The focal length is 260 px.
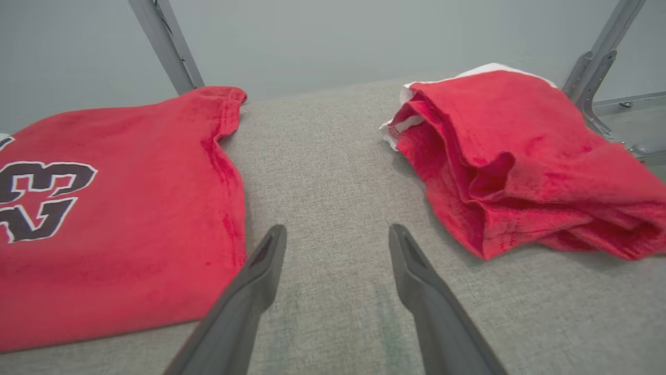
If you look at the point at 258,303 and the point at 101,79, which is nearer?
the point at 258,303

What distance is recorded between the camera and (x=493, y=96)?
0.17m

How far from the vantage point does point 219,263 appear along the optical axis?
0.460 ft

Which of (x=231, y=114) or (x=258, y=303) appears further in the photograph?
(x=231, y=114)

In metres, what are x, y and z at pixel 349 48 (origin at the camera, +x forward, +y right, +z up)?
(0.544, 0.037, 0.343)

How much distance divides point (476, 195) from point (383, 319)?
0.08 metres

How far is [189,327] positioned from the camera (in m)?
0.13

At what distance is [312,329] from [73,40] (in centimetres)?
67.7

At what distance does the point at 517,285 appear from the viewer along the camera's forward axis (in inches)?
5.40

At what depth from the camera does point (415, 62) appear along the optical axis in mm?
586

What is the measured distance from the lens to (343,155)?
0.701 feet

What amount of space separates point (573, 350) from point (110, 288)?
237 mm

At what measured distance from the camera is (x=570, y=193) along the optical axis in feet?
0.39

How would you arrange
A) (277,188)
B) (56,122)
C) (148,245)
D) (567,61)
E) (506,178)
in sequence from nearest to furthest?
(506,178) → (148,245) → (277,188) → (56,122) → (567,61)

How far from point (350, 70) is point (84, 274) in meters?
0.59

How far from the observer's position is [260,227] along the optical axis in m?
0.17

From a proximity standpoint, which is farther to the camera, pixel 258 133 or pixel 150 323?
pixel 258 133

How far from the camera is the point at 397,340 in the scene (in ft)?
0.40

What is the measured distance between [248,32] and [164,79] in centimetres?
20.6

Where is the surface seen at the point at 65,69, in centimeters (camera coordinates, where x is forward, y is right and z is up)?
(47.5, -52.3, 27.2)

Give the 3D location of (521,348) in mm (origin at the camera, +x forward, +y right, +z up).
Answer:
(119, 90, -67)

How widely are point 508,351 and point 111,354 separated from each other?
190 millimetres

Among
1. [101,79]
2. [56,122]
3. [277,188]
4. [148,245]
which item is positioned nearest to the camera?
[148,245]
